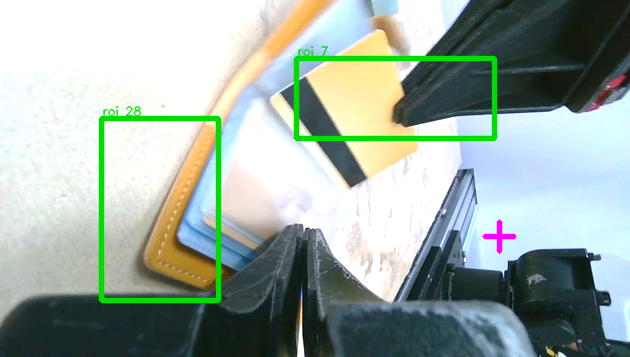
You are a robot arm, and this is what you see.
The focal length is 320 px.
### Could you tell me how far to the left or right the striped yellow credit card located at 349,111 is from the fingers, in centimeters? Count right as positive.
+2.2

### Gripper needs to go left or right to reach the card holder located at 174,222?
left

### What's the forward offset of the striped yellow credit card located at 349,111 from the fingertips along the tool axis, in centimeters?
4.4

